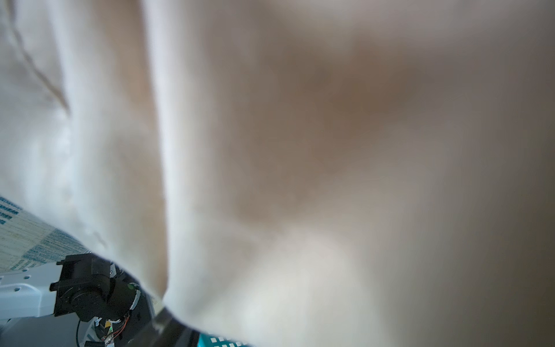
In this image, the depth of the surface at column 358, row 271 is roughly 9.1 centimetres.
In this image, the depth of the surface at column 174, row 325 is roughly 6.5 centimetres.
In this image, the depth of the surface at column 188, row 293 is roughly 7.6 centimetres.
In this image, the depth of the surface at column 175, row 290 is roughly 8.3 centimetres.
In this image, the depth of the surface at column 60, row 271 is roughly 33.4 centimetres.
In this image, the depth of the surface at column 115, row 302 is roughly 38.8 centimetres.
